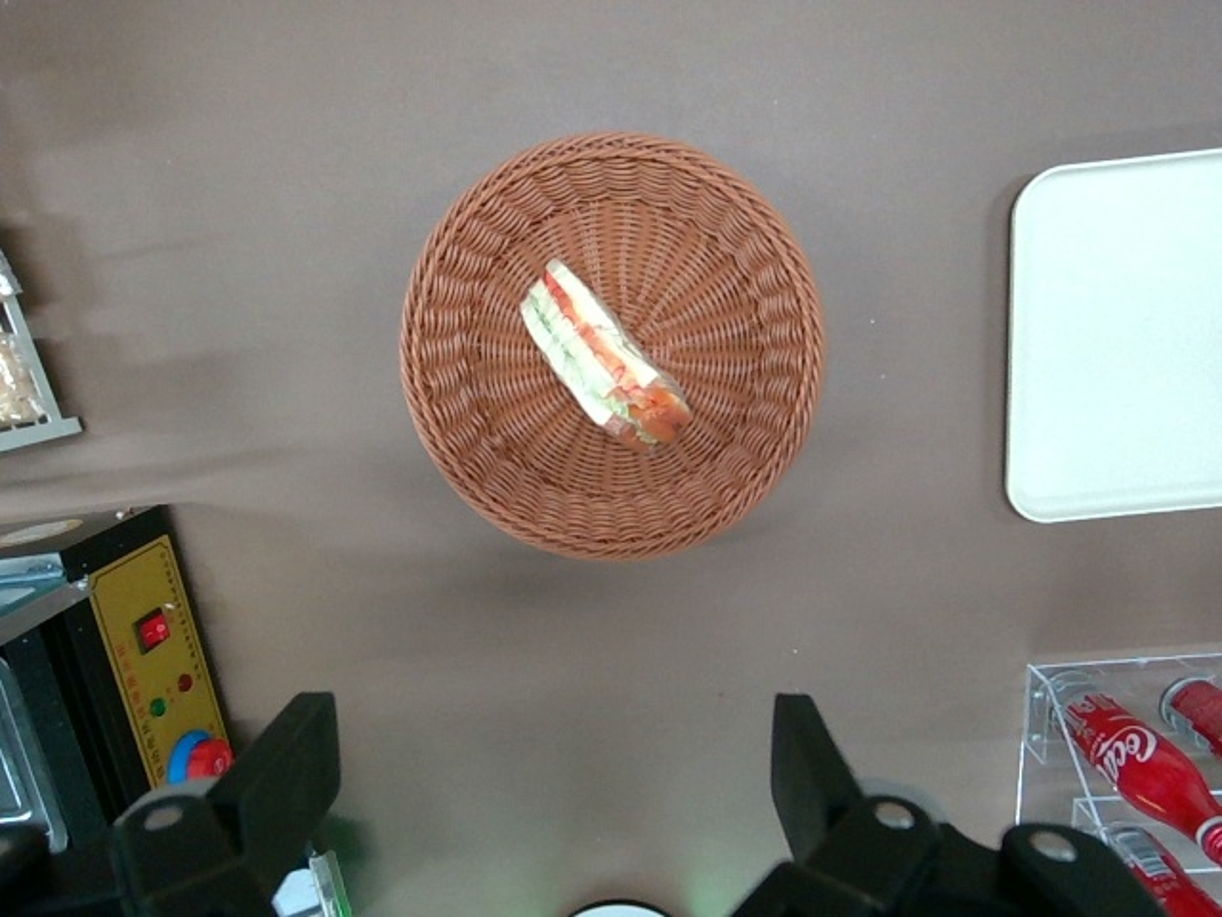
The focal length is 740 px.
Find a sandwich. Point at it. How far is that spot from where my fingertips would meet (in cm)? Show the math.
Where the fingertips would meet: pixel (561, 705), depth ≈ 16.3 cm
Sandwich: pixel (602, 352), depth ≈ 45.9 cm
Forward = object depth − fingertip depth = 45.9 − 16.3 = 29.6 cm
Right of the fingertips ≈ 0.4 cm
Down from the fingertips ≈ -12.4 cm
Straight-line distance = √(forward² + right² + down²) = √(29.6² + 0.4² + (-12.4)²) = 32.1 cm
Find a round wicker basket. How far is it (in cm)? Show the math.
Position in the image: (480, 440)
Opposite edges: (611, 134), (611, 558)
Apparent span = 558 − 134 = 424 px
True span ≈ 29.0 cm
Depth = focal length × true span ÷ apparent span = 740 × 29.0 ÷ 424 = 50.6 cm
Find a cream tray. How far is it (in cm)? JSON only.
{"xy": [1117, 325], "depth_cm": 55.0}
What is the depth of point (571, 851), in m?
0.670
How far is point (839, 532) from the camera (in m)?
0.595
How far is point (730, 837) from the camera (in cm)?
66.3
